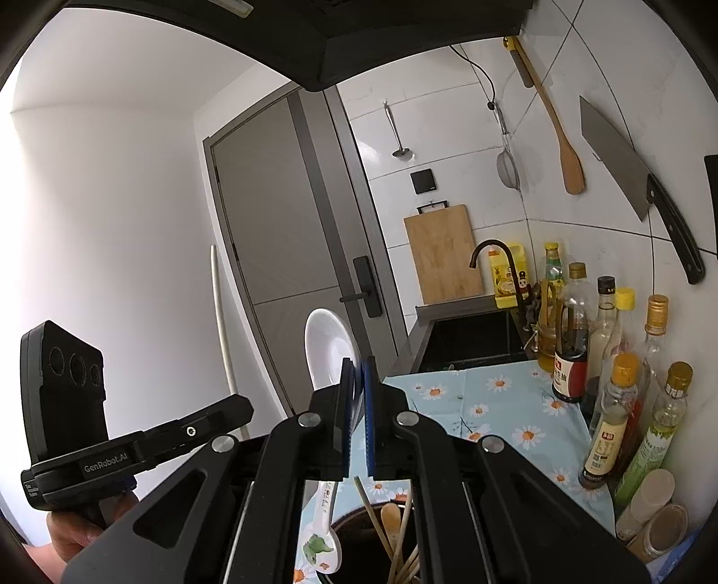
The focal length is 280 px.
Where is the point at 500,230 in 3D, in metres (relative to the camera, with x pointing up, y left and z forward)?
(0.260, -0.561, 0.943)

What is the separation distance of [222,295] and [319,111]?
3.738ft

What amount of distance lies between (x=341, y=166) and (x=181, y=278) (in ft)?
3.25

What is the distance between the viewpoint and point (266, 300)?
150.0 cm

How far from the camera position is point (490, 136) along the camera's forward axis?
839 millimetres

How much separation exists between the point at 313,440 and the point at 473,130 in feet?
3.75

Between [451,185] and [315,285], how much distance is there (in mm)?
784

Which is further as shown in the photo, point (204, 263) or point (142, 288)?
point (204, 263)

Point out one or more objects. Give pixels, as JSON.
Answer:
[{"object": "white ceramic spoon", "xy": [330, 351]}]

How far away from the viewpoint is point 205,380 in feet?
4.21

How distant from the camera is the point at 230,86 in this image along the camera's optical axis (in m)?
1.17

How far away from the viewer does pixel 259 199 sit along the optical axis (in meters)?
1.33

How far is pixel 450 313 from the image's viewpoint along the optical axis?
41.26 inches

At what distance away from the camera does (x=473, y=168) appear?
90.9 cm

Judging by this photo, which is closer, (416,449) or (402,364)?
(416,449)

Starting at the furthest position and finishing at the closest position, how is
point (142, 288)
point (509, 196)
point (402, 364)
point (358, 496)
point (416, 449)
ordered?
point (142, 288) > point (509, 196) > point (402, 364) > point (358, 496) > point (416, 449)

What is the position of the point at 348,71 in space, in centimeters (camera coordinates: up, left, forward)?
(42.7, 1.3, 39.1)

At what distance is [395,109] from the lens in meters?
0.94
